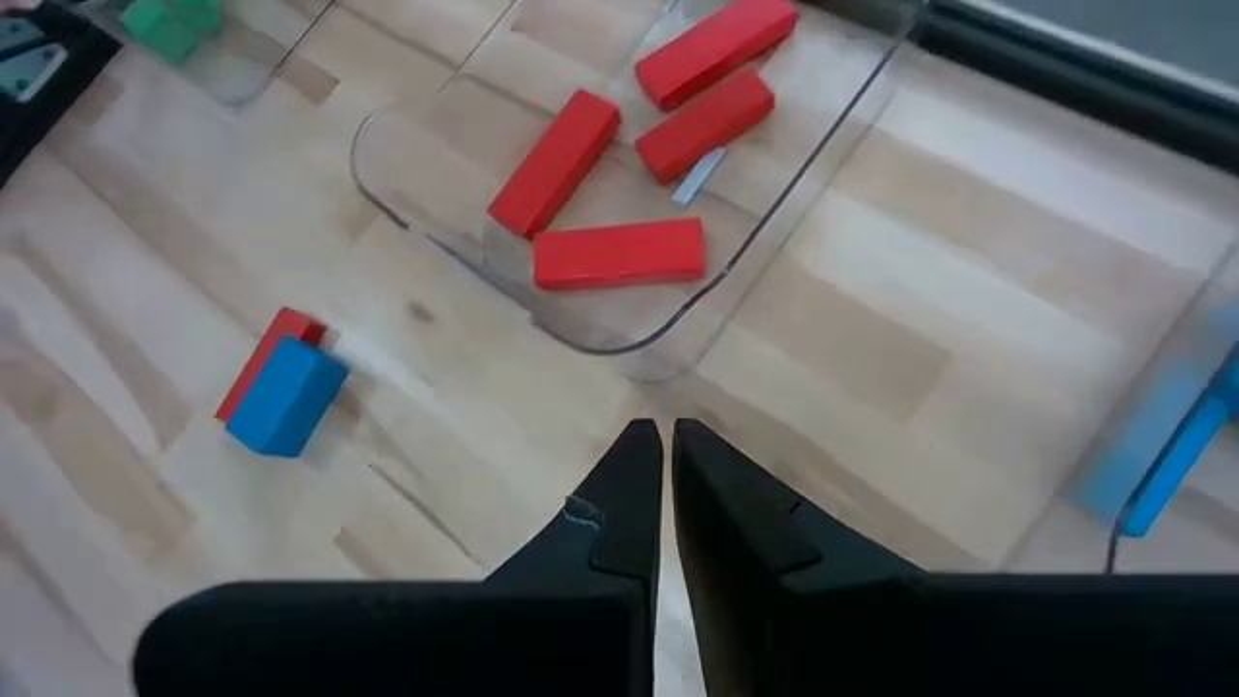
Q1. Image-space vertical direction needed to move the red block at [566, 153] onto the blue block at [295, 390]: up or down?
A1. down

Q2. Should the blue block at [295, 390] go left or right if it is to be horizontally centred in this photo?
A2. right

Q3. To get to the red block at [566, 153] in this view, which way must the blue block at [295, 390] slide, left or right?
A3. right

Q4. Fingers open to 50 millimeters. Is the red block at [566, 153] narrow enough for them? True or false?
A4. true

